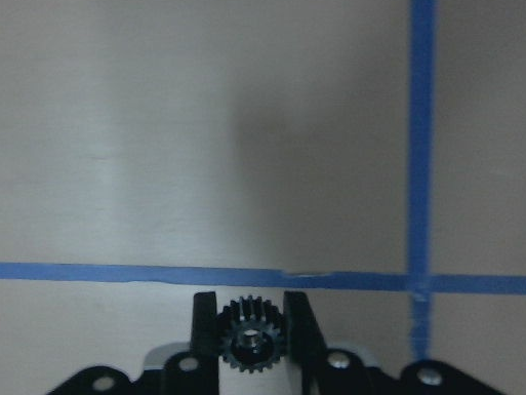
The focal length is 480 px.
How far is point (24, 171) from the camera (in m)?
0.249
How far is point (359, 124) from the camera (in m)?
0.220
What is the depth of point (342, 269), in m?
0.242
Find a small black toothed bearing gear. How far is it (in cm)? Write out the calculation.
Position in the image: (252, 344)
Endpoints: (248, 297), (254, 369)
Apparent size = √((254 - 248)² + (369 - 297)²) = 72 px
Physical size ≈ 2.1 cm
Distance = focal length × physical size / apparent size = 480 × 2.1 / 72 = 14.0 cm
